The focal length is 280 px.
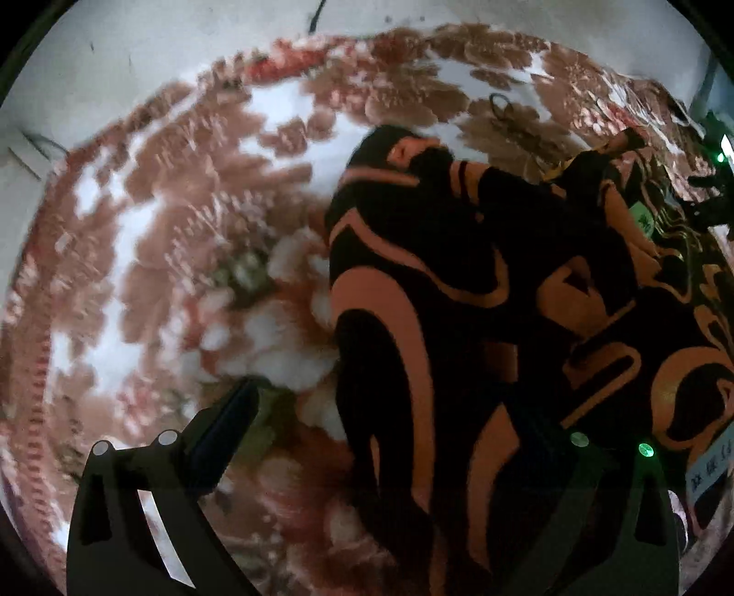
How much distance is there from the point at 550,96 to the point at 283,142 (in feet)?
1.399

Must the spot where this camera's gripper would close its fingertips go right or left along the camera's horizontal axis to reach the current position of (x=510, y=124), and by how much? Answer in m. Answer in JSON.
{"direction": "right", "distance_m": 0.179}

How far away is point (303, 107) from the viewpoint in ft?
0.857

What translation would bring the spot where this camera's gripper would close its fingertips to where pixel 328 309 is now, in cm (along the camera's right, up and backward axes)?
(-2.5, 3.0, -3.1)

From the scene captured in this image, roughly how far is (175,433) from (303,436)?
7.8 centimetres

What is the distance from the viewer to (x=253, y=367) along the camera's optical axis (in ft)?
0.483

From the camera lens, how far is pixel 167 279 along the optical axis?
0.586 ft

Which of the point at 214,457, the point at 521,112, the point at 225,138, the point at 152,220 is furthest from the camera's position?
the point at 521,112

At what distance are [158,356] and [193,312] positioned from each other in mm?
42

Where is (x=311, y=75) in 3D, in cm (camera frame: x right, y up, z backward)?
(-8.1, 30.3, -28.1)

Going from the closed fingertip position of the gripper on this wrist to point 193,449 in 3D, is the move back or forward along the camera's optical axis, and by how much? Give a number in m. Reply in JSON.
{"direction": "back", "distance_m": 0.070}

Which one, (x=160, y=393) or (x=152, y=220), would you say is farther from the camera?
(x=152, y=220)

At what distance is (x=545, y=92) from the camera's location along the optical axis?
300mm

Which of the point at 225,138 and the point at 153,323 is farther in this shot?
the point at 225,138

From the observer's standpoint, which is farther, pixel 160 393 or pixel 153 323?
pixel 153 323

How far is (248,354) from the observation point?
151 mm

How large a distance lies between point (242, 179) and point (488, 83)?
371 mm

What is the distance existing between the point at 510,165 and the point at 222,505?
0.363 metres

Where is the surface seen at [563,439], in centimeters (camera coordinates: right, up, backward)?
(5.5, -4.0, -6.1)

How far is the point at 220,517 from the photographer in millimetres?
109

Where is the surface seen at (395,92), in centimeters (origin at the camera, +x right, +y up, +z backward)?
(2.9, 26.5, -28.4)

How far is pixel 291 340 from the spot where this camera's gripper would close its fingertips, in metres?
0.053

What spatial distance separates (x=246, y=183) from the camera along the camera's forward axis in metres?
0.217

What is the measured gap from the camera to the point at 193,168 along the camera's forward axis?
234 millimetres

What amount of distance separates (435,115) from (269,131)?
190mm

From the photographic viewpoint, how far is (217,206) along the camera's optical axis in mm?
206

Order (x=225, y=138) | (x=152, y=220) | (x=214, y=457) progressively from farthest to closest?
(x=225, y=138) → (x=152, y=220) → (x=214, y=457)
